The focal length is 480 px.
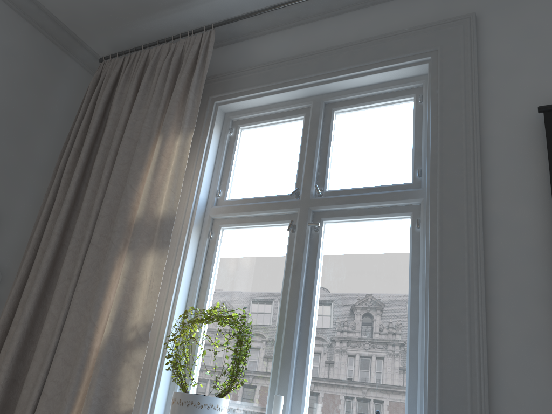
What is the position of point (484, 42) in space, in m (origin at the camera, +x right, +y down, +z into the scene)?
(0.83, -0.69, 1.89)

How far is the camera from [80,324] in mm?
1938

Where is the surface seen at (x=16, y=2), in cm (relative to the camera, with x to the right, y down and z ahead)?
(-138, -114, 255)

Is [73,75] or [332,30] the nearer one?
[332,30]

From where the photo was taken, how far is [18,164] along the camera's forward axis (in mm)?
2551

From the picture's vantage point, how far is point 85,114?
2.54 m

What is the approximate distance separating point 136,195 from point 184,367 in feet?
2.52

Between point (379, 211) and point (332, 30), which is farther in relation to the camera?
point (332, 30)

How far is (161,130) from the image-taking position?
7.14ft

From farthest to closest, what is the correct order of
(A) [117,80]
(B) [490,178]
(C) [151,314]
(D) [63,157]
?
(A) [117,80] > (D) [63,157] > (C) [151,314] > (B) [490,178]

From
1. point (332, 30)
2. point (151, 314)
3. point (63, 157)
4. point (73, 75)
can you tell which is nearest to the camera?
point (151, 314)

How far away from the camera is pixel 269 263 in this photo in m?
2.08

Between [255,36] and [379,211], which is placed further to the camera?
[255,36]

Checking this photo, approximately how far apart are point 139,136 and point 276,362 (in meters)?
1.18

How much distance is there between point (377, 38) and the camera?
2119 mm

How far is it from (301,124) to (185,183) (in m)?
0.63

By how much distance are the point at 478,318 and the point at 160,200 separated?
1322 millimetres

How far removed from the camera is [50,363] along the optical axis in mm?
1898

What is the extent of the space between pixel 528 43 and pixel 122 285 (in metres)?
1.82

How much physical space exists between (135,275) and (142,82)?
103 centimetres

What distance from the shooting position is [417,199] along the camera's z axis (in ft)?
6.02

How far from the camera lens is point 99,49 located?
2.91 m

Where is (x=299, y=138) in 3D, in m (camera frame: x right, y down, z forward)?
(0.11, -0.37, 2.28)
